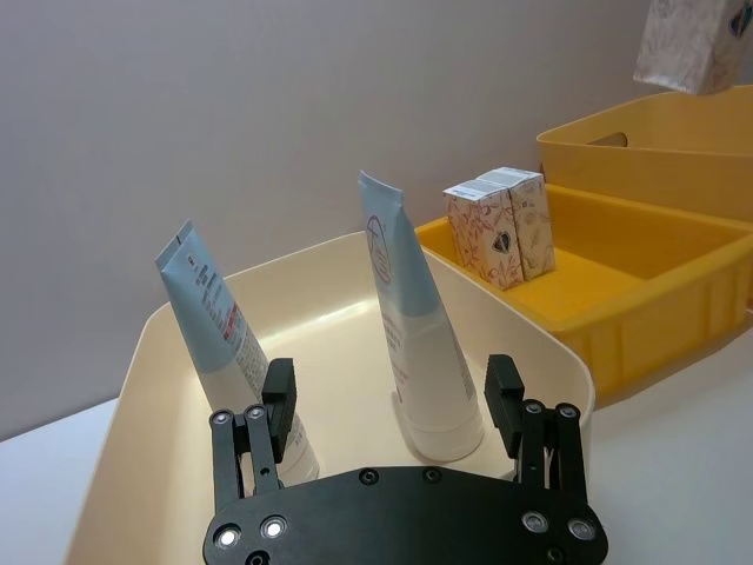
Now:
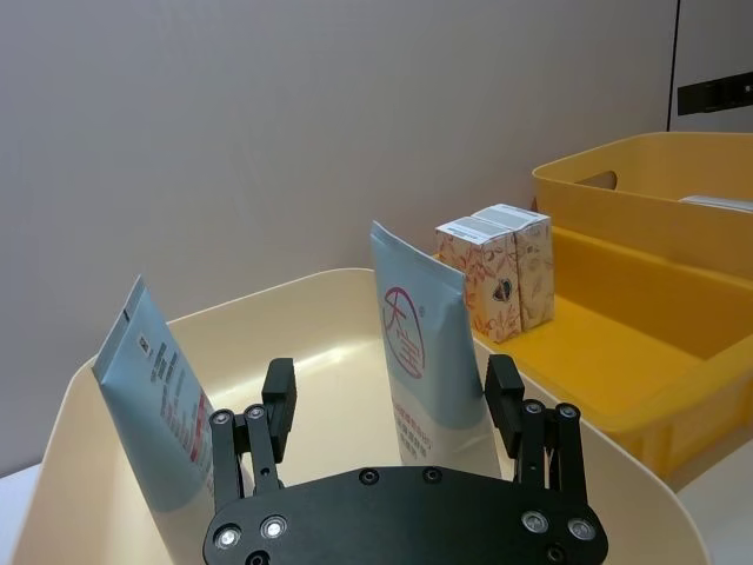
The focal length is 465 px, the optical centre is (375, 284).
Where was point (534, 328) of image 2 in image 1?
[536, 278]
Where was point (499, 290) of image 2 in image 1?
[498, 241]
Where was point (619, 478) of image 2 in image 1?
[554, 361]
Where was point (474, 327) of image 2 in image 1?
[479, 275]
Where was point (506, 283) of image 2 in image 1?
[504, 235]
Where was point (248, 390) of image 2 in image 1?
[286, 337]
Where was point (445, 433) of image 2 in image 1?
[408, 321]
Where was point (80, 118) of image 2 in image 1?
[144, 113]
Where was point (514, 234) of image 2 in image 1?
[508, 191]
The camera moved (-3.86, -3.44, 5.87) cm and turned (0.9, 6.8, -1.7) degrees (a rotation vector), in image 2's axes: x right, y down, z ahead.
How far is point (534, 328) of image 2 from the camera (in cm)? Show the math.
Same point in image 1: (536, 278)
Lens distortion: small
With the camera's turn undone = (536, 278) rotated by (-0.9, -6.8, 1.7) degrees = (476, 289)
Disparity in x = 476 - 534 = -58 px
Pixels from centre = 476 - 375 = 101 px
Depth = (focal length * move right - pixels from centre * move ahead) / disparity = (465 * (-3.86) - 101 * 5.87) / (-58) = (-1794.9 - 592.87) / (-58) = -2387.77 / (-58) = 41.2 cm
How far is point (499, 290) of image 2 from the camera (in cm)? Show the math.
Same point in image 1: (498, 241)
Lens distortion: small
With the camera's turn undone = (498, 241) rotated by (-0.9, -6.8, 1.7) degrees = (441, 252)
Disparity in x = 441 - 499 = -58 px
Pixels from centre = 441 - 375 = 66 px
Depth = (focal length * move right - pixels from centre * move ahead) / disparity = (465 * (-3.86) - 66 * 5.87) / (-58) = (-1794.9 - 387.42) / (-58) = -2182.32 / (-58) = 37.6 cm
